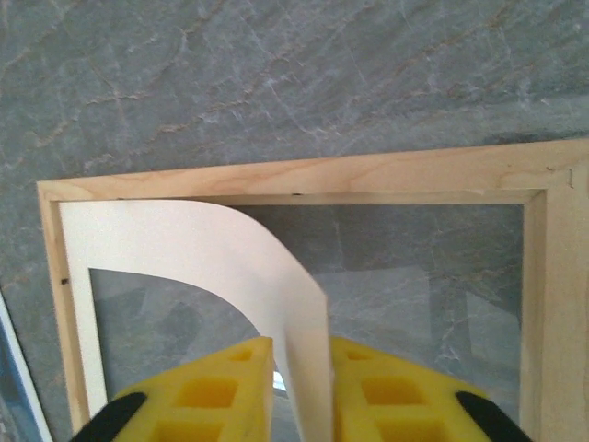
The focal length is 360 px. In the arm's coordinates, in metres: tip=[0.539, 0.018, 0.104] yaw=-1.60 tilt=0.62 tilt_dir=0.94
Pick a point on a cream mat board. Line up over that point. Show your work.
Cream mat board: pixel (184, 235)
Going straight down, the gripper lands at: (389, 278)
Gap right in the image ≈ -0.109 m
Gap up in the image ≈ 0.013 m
Image right, in the arm's axes = (cos(yaw), sin(yaw)) = (cos(-1.60), sin(-1.60)) = (-0.029, -1.000)
Image up, in the arm's axes = (-sin(yaw), cos(yaw)) = (1.000, -0.029)
Move = gap right × image right + gap up × image up = -0.109 × (-0.029, -1.000) + 0.013 × (1.000, -0.029) = (0.016, 0.109) m
New position = tip + move = (0.539, 0.018) + (0.016, 0.109) = (0.555, 0.127) m
Length of the move = √(0.016² + 0.109²) = 0.110 m
Lined up already (within 0.02 m)? 0.110 ≥ 0.02, so no
